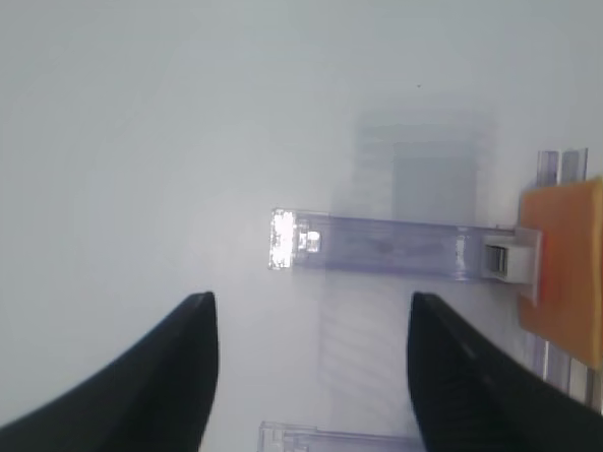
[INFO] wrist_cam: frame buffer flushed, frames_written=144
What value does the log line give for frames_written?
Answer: 144 frames
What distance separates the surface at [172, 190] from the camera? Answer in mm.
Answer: 324 mm
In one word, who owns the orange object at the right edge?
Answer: Unknown
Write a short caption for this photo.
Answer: Two dark gripper fingers are above a pale surface with clear plastic pieces and an orange object at the right edge.
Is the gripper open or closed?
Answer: The gripper is open, with a gap between its two fingers.
